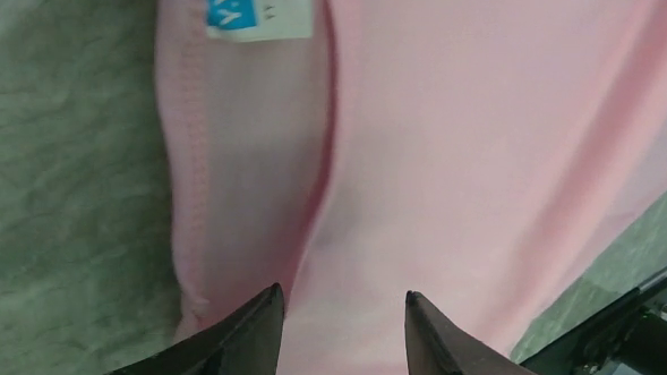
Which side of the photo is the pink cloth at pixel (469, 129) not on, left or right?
left
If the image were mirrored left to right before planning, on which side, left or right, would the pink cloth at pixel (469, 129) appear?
left
